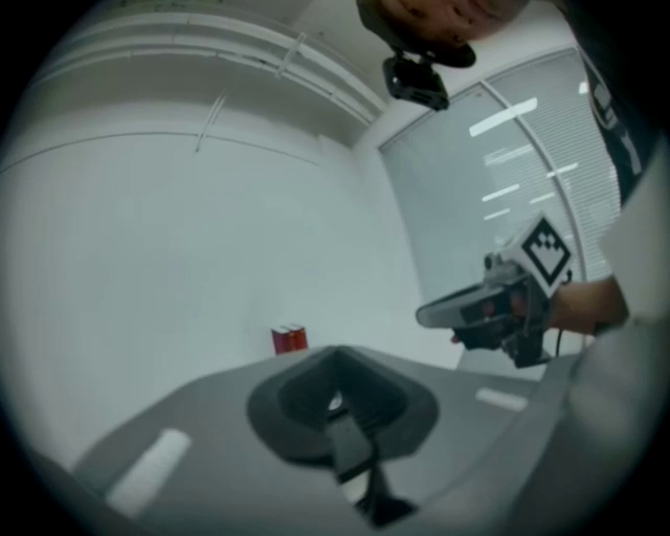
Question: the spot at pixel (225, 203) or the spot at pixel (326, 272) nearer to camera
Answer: The spot at pixel (225, 203).

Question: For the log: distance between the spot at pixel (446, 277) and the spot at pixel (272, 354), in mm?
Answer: About 1142 millimetres.

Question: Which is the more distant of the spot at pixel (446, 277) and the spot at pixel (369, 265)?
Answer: The spot at pixel (369, 265).

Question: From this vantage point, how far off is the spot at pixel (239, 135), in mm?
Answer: About 842 millimetres.

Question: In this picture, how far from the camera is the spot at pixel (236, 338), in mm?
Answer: About 607 millimetres.

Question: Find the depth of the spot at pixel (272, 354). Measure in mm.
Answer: About 681 millimetres.

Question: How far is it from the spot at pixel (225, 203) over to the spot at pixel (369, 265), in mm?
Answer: About 1078 millimetres.

